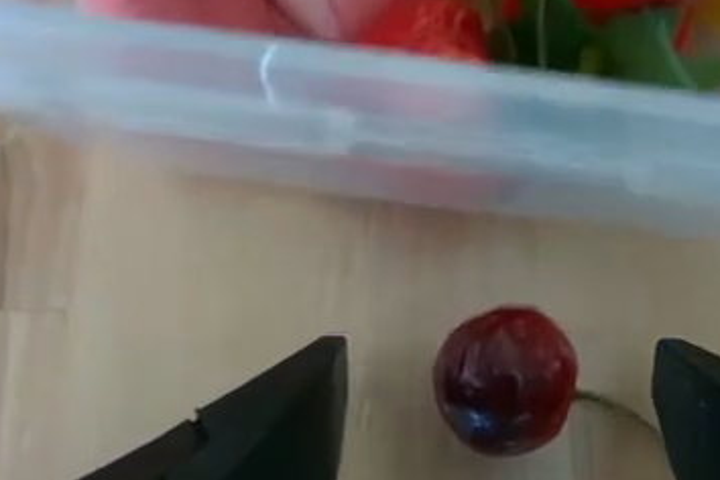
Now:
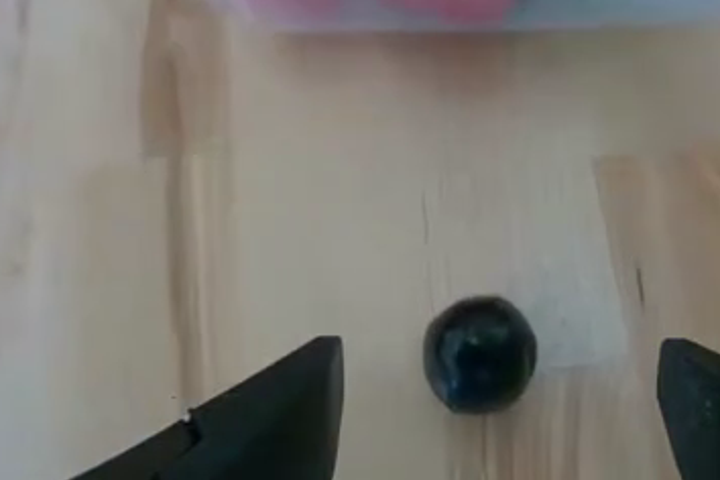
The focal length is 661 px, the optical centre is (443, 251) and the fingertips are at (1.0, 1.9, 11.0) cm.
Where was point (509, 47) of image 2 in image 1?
[484, 226]
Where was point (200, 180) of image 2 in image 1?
[21, 341]
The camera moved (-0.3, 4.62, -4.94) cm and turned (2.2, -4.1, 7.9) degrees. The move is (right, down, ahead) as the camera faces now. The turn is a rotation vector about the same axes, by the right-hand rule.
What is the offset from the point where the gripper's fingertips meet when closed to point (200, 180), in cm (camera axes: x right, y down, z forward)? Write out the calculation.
Match in image 1: (21, 341)
Lens distortion: small
With the camera's turn undone = (21, 341) rotated by (-2.2, 4.1, -7.9) degrees = (99, 415)
Parallax in y = 415 - 180 = 235 px
Pixels from centre = 415 - 251 = 164 px
Depth = (focal length * move down - pixels from centre * move ahead) / parallax = (661 * 4.62 - 164 * (-4.94)) / 235 = (3053.82 - (-810.16)) / 235 = 3863.98 / 235 = 16.4 cm
Right of the camera = (x - centre x) * depth / focal length = (200 - 443) * 16.4 / 661 = -6.0 cm
Down from the camera = (y - centre y) * depth / focal length = (180 - 251) * 16.4 / 661 = -1.8 cm
Offset = (right, down, depth) - fingertips = (-6.0, -1.8, 16.4) - (1.0, 1.9, 11.0) = (-7.0, -3.7, 5.4) cm
Between the fingers? no
